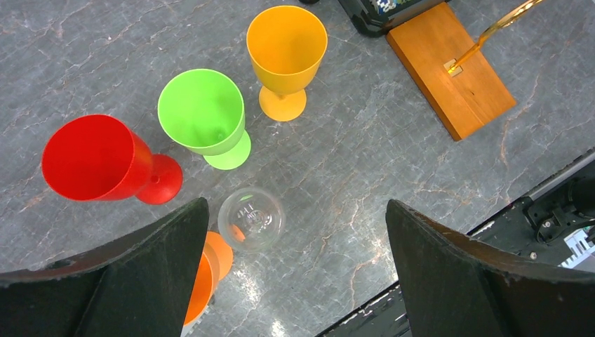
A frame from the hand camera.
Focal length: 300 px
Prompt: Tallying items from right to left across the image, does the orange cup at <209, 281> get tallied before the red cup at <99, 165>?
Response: yes

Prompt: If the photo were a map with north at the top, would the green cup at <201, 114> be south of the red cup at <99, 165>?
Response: no

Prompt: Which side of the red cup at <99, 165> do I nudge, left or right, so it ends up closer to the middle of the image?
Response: left

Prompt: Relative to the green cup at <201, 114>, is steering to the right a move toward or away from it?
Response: away from

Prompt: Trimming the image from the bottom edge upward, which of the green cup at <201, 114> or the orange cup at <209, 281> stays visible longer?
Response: the green cup

